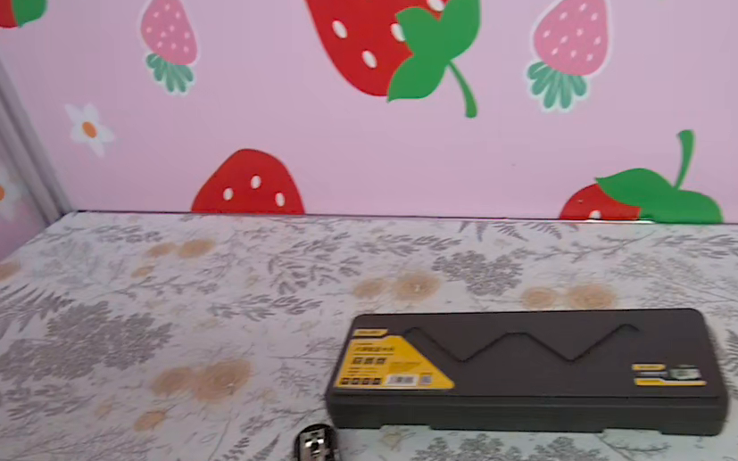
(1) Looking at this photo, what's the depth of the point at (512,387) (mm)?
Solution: About 355 mm.
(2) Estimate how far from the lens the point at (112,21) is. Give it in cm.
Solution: About 69.4 cm.
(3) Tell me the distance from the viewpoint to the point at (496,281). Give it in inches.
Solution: About 19.6 in.
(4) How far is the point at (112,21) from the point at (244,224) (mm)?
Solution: About 235 mm.
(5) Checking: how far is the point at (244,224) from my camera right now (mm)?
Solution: About 681 mm.
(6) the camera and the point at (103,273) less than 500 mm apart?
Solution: No.
